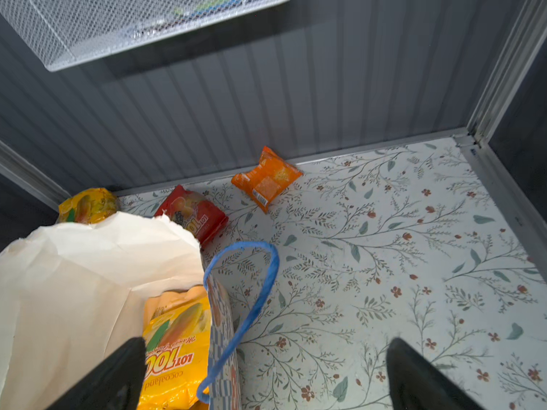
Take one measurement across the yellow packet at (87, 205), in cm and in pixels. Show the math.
True span ≈ 15.0 cm
Opposite edges: (59, 205), (116, 205)
Span in pixels = 116 - 59 = 57 px
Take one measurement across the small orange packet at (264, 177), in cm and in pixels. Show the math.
True span ≈ 11.8 cm
Opposite edges: (249, 195), (282, 159)
Span in pixels = √((282 - 249)² + (195 - 159)²) = 49 px
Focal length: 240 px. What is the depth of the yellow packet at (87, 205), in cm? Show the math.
Depth = focal length × true span / span in pixels = 240 × 15.0 / 57 = 63.2 cm
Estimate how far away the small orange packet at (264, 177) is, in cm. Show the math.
Depth = focal length × true span / span in pixels = 240 × 11.8 / 49 = 57.8 cm
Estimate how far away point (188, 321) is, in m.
0.33
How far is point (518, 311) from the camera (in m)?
0.35
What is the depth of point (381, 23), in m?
0.43
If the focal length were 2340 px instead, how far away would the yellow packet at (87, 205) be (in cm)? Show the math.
Depth = focal length × true span / span in pixels = 2340 × 15.0 / 57 = 615.8 cm
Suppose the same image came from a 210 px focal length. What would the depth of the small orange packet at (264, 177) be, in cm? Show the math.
Depth = focal length × true span / span in pixels = 210 × 11.8 / 49 = 50.6 cm
